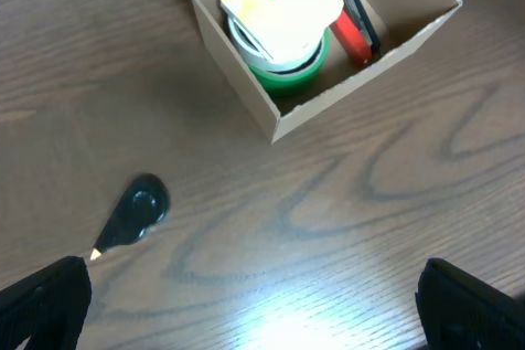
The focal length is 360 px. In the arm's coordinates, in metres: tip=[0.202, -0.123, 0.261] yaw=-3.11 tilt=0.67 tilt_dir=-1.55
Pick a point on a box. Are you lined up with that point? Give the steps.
Box: pixel (410, 6)
Where the gripper would land, going straight down: (245, 241)
Error right in the image ≈ 0.156 m
Error up in the image ≈ 0.223 m
Image right, in the arm's axes = (cos(yaw), sin(yaw)) = (cos(-3.11), sin(-3.11)) = (-1.000, -0.032)
Image up, in the arm's axes = (-sin(yaw), cos(yaw)) = (0.032, -1.000)
Move = error right × image right + error up × image up = 0.156 × (-1.000, -0.032) + 0.223 × (0.032, -1.000) = (-0.149, -0.228) m
New position = tip + move = (0.202, -0.123) + (-0.149, -0.228) = (0.053, -0.351) m
Distance to move = √((-0.149)² + (-0.228)²) = 0.272 m
Lined up (within 0.02 m)? 0.272 ≥ 0.02, so no
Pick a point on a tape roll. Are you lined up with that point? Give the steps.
Tape roll: pixel (252, 56)
Where the gripper would land, going straight down: (245, 241)
Error right in the image ≈ 0.003 m
Error up in the image ≈ 0.158 m
Image right, in the arm's axes = (cos(yaw), sin(yaw)) = (cos(-3.11), sin(-3.11)) = (-1.000, -0.032)
Image up, in the arm's axes = (-sin(yaw), cos(yaw)) = (0.032, -1.000)
Move = error right × image right + error up × image up = 0.003 × (-1.000, -0.032) + 0.158 × (0.032, -1.000) = (0.002, -0.158) m
New position = tip + move = (0.202, -0.123) + (0.002, -0.158) = (0.204, -0.281) m
Distance to move = √(0.002² + (-0.158)²) = 0.158 m
Lined up (within 0.02 m)? 0.158 ≥ 0.02, so no
